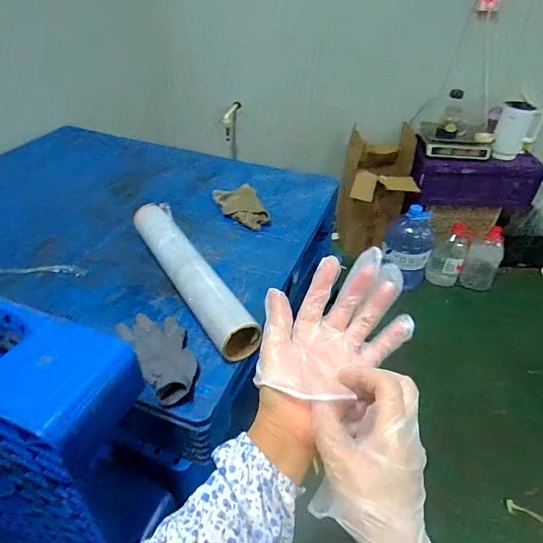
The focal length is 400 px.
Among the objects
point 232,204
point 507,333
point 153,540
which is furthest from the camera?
point 507,333

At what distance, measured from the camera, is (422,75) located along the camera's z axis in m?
2.406

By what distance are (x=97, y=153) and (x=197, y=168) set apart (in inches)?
16.55

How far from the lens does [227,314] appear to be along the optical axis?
793 mm

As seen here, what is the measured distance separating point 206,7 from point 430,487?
259.7 cm

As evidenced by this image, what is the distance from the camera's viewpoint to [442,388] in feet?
6.925

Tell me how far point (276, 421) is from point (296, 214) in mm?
1014

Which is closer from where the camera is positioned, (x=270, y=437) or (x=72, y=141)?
(x=270, y=437)

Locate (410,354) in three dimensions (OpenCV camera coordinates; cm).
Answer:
(76.4, 45.8, 220.5)

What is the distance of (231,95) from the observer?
98.84 inches

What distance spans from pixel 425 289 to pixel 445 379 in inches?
19.44

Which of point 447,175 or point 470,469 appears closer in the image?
point 470,469

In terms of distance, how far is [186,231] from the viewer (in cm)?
115.4

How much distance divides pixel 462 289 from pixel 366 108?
131.1cm

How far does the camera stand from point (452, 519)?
5.111 ft

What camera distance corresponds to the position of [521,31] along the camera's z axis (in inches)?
82.70

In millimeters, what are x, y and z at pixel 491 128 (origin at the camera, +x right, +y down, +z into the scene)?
(1253, -816, 2284)

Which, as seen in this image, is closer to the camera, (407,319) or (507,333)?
(407,319)

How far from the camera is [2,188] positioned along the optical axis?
1257mm

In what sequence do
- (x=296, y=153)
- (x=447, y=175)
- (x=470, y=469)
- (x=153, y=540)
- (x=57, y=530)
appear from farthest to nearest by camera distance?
(x=296, y=153) → (x=447, y=175) → (x=470, y=469) → (x=57, y=530) → (x=153, y=540)

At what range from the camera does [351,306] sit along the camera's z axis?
36.4 cm

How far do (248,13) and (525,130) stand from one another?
1.633 m

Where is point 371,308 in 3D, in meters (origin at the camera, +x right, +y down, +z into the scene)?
(0.090, 0.033, 0.360)
